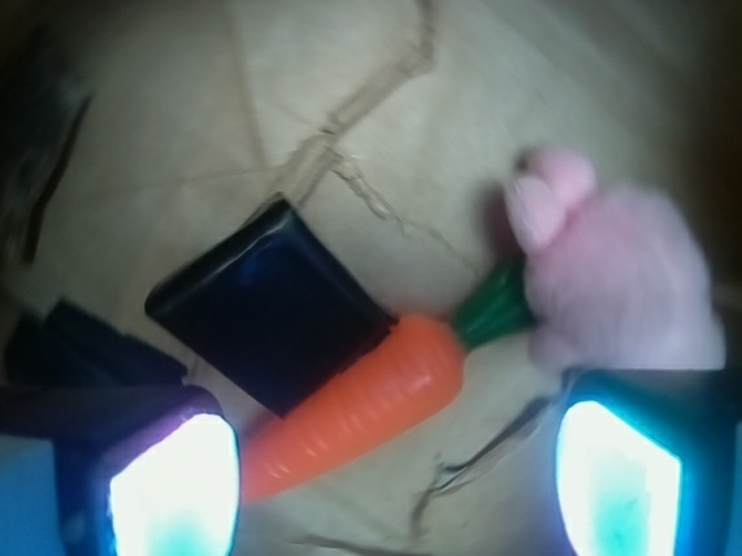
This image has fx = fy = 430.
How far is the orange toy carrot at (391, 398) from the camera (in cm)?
12.8
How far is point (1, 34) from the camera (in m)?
0.11
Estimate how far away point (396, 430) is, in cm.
12.2
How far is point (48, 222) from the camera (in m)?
0.12
